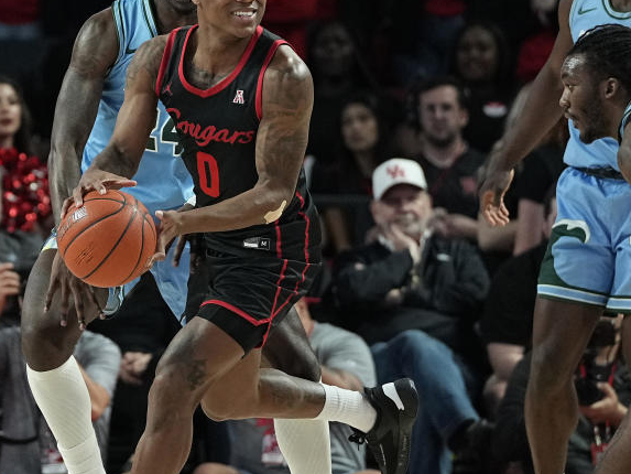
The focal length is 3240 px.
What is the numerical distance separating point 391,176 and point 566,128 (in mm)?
1000

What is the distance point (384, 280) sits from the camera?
15411 mm

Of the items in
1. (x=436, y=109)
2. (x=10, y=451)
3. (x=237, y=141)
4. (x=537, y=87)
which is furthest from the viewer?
(x=436, y=109)

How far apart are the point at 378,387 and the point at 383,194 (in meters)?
5.12

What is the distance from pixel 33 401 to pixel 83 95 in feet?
13.6

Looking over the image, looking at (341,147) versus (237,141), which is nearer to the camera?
(237,141)

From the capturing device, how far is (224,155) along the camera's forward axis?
941cm

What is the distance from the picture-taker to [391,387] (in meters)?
10.7

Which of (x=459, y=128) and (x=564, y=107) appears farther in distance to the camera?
(x=459, y=128)

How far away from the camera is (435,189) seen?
55.4ft

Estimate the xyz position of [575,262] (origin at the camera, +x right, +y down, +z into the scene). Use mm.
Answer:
(859, 86, 10732)

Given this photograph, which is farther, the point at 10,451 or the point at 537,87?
the point at 10,451

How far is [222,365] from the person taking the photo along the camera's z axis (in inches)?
354

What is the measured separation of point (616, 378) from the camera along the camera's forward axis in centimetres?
1432

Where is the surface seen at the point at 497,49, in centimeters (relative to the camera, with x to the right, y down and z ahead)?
(105, -109, 1877)

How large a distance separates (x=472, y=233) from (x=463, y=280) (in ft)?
2.57

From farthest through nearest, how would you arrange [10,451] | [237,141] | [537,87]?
[10,451], [537,87], [237,141]

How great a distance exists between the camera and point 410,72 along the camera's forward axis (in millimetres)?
20580

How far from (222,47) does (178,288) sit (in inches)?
59.8

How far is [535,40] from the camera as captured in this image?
20.1m

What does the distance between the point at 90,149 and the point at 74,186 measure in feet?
3.70

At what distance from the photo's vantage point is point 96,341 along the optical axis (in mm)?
14633

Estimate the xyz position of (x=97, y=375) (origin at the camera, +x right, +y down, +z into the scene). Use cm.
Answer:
(-96, 61, 1433)
